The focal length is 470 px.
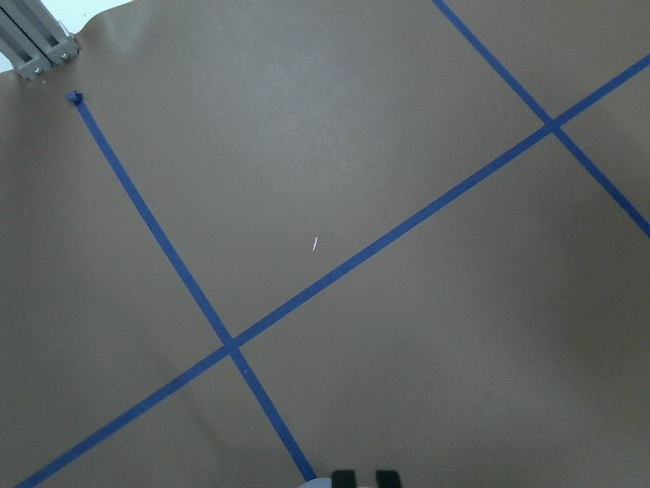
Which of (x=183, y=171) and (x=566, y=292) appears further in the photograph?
(x=183, y=171)

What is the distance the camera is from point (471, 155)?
48.0 cm

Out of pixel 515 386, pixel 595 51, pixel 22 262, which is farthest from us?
pixel 595 51

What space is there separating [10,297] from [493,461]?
0.475 m

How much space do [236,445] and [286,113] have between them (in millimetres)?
331

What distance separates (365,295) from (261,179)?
15.9 centimetres

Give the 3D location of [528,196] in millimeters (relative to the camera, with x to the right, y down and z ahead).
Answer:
(201, -45, 466)

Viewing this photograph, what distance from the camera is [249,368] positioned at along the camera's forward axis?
0.432m

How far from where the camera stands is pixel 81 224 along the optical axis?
476mm

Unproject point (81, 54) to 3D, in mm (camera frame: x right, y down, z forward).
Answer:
(-277, -213, 530)

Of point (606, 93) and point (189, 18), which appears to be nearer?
point (606, 93)

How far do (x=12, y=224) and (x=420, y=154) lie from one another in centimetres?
42.4

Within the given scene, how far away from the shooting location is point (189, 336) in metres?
0.442

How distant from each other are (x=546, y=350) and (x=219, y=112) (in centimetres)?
40.2

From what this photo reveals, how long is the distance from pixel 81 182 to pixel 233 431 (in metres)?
0.296

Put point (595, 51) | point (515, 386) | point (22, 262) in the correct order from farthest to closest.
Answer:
point (595, 51) → point (22, 262) → point (515, 386)

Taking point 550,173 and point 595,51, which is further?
point 595,51

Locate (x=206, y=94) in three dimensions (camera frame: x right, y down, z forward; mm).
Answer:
(-130, -162, 511)

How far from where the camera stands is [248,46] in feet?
1.726

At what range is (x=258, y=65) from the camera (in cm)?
51.9

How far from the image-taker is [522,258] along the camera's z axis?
17.69 inches

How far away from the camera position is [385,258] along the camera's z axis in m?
0.455

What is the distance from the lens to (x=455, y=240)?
45.7cm
